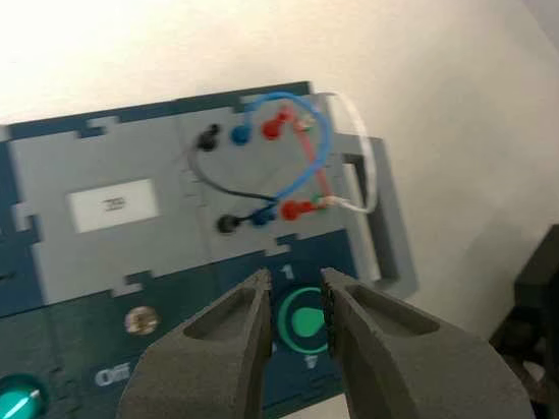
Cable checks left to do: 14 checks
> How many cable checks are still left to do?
There are 14 checks left to do.
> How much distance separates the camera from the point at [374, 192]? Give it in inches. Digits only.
12.9
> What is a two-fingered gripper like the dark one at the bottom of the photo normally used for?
It is used to grasp, hold and move objects.
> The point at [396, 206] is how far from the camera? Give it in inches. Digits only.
13.0
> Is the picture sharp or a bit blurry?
The picture is a bit blurry, with fine details and small markings hard to make out.
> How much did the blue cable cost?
Can't tell from the photo.
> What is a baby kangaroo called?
A joey.
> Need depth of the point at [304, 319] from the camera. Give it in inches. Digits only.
11.0
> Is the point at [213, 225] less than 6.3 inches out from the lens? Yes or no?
no
